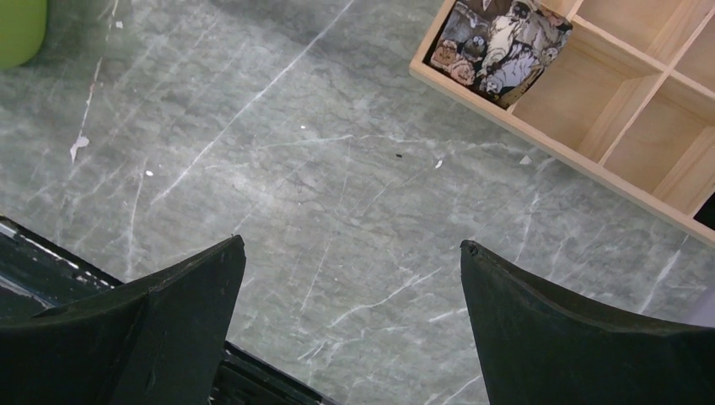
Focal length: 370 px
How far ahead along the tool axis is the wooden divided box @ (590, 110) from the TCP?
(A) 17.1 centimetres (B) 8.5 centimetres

(A) 17.1 centimetres

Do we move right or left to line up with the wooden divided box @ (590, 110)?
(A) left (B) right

(B) right

